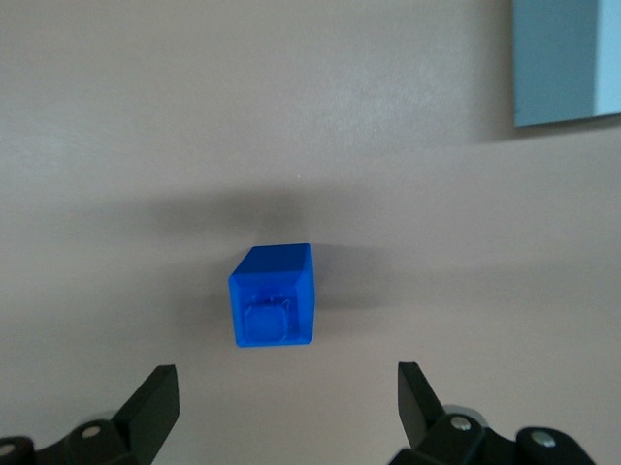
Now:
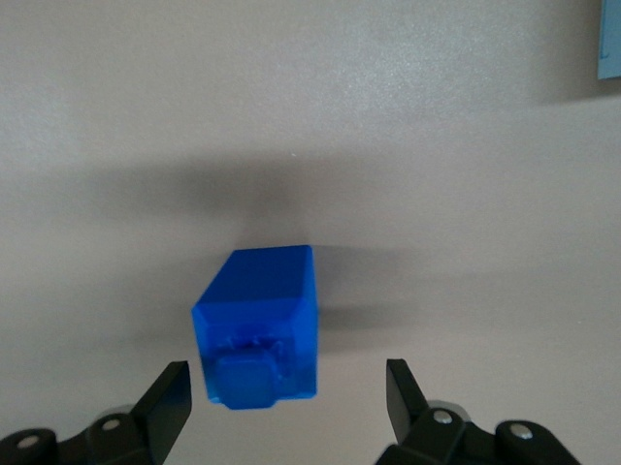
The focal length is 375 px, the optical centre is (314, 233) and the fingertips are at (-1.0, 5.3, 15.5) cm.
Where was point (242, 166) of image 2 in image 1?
[260, 185]
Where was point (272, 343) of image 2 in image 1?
[282, 301]
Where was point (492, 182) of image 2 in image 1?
[444, 198]
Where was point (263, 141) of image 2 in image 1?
[277, 167]
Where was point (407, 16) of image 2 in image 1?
[379, 82]
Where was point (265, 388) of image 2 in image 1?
[277, 328]
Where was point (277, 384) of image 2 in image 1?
[285, 327]
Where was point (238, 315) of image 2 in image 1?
[259, 282]
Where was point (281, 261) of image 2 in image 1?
[288, 253]
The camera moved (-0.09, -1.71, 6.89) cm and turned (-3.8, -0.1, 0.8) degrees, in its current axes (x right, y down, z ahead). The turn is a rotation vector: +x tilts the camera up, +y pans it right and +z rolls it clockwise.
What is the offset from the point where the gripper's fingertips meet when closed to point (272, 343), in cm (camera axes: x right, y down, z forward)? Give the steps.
In image 1: (282, 301)
Lens distortion: small
Corrected for the turn = (282, 301) rotated by (3.8, 0.1, -0.8) degrees = (284, 276)
Parallax in y = 276 - 343 = -67 px
Pixels from centre = 276 - 233 = 43 px
Depth = (focal length · move down - pixels from centre · move ahead) / parallax = (375 · (-1.71) - 43 · 6.89) / (-67) = (-641.25 - 296.27) / (-67) = -937.52 / (-67) = 14.0 cm
Right of the camera = (x - centre x) · depth / focal length = (272 - 314) · 14.0 / 375 = -1.6 cm
Down from the camera = (y - centre y) · depth / focal length = (343 - 233) · 14.0 / 375 = 4.1 cm
From the fingertips = (right, down, depth) - fingertips = (-1.6, 4.1, 14.0) - (-1.0, 5.3, 15.5) = (-0.6, -1.2, -1.5) cm
Would the fingertips close on that exact spot? maybe
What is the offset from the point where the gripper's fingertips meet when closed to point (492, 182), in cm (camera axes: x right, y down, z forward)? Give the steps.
In image 1: (444, 198)
Lens distortion: small
Corrected for the turn = (444, 198) rotated by (3.8, 0.1, -0.8) degrees = (445, 171)
Parallax in x = 445 - 492 = -47 px
Pixels from centre = 445 - 314 = 131 px
Depth = (focal length · move right - pixels from centre · move ahead) / parallax = (375 · (-0.09) - 131 · 6.89) / (-47) = (-33.75 - 902.59) / (-47) = -936.34 / (-47) = 19.9 cm
Right of the camera = (x - centre x) · depth / focal length = (492 - 314) · 19.9 / 375 = 9.4 cm
Down from the camera = (y - centre y) · depth / focal length = (182 - 233) · 19.9 / 375 = -2.7 cm
From the fingertips = (right, down, depth) - fingertips = (9.4, -2.7, 19.9) - (-1.0, 5.3, 15.5) = (10.4, -8.0, 4.4) cm
Would the fingertips close on that exact spot? no
